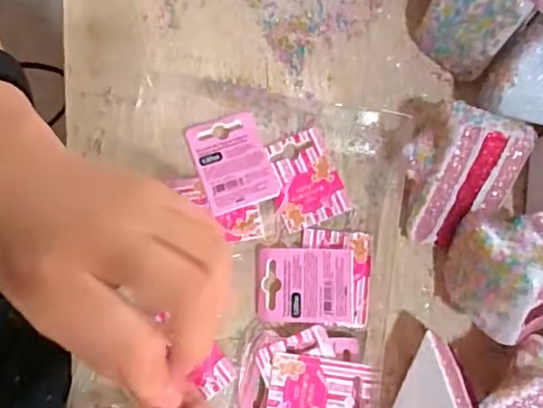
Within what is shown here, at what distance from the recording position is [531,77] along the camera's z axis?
1.076 ft

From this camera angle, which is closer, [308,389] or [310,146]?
[308,389]

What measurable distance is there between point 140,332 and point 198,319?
0.065ft

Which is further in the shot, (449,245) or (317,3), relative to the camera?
(317,3)

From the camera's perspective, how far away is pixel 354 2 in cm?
38.9

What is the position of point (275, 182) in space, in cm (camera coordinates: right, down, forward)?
(0.2, -1.3, 35.3)

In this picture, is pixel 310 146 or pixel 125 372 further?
pixel 310 146

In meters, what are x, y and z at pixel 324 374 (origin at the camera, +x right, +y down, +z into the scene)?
(0.031, 0.098, 0.319)

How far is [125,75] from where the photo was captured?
14.50 inches

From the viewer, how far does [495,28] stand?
339 mm

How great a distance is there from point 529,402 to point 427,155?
144mm

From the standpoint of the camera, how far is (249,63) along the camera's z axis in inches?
14.81

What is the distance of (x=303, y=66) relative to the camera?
37.9 centimetres

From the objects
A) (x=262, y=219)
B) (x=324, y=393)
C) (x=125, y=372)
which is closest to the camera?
(x=125, y=372)

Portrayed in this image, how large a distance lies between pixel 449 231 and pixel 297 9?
183 millimetres

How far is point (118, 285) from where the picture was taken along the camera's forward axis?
0.626 ft

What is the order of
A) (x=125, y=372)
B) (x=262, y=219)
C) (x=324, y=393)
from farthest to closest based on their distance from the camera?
(x=262, y=219), (x=324, y=393), (x=125, y=372)

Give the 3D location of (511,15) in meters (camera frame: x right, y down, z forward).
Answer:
(0.143, -0.112, 0.329)

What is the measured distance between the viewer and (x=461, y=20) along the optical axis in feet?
1.139

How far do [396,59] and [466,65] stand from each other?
0.047 m

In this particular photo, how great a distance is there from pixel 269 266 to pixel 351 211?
6.3cm

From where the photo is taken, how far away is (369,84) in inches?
14.97

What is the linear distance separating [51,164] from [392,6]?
271 mm
